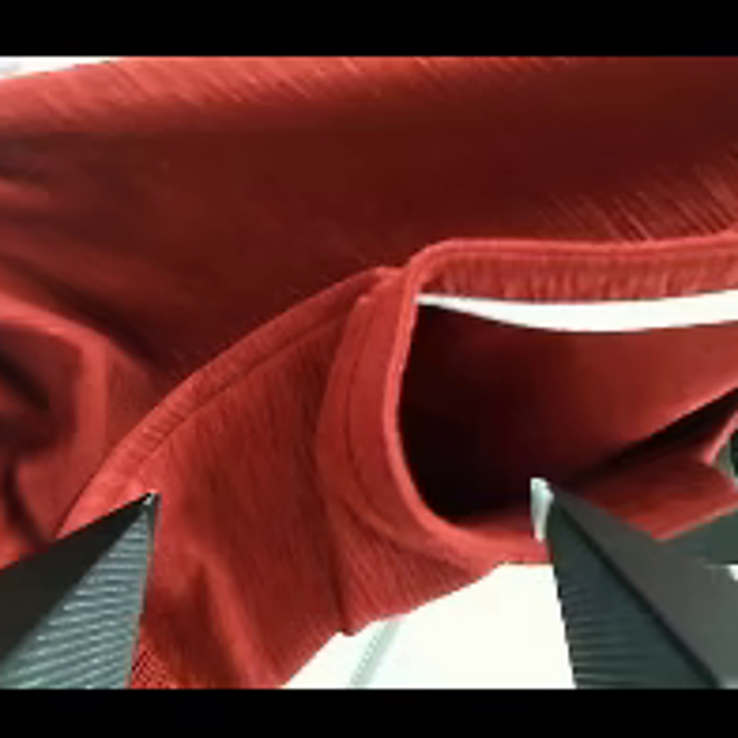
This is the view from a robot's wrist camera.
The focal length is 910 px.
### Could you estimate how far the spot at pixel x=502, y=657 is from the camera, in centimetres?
50.2 centimetres

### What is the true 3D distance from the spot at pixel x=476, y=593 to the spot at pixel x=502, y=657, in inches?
1.6 inches

